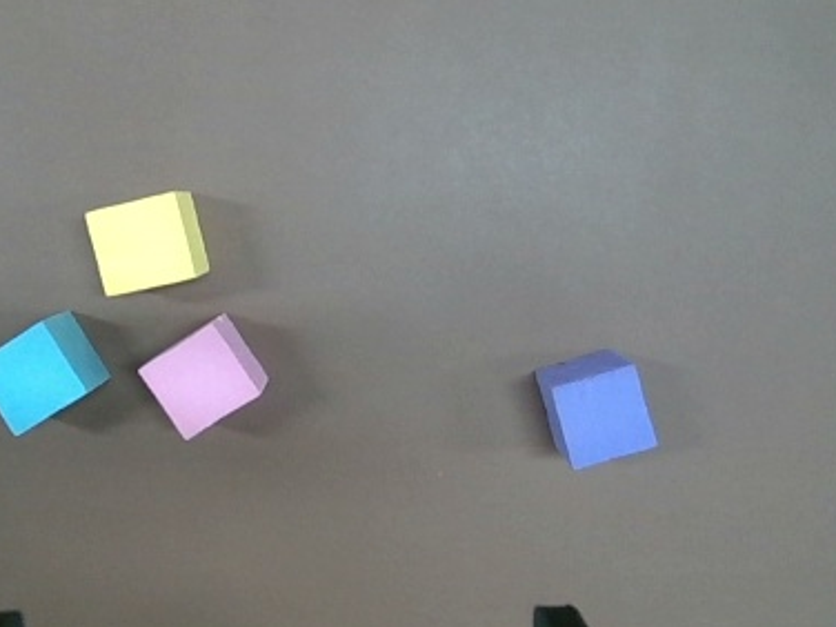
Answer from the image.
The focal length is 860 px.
Is the yellow cube at (147, 241) past the 90 centimeters mark from the gripper's fingertips when measured in a straight line? Format: JSON Answer: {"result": false}
Quick check: is the hand left or right of the light blue block at (596, 412) in the frame? Format: JSON Answer: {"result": "left"}
Looking from the yellow cube at (147, 241) in the image, is the light blue block at (596, 412) up or down? Format: JSON Answer: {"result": "down"}
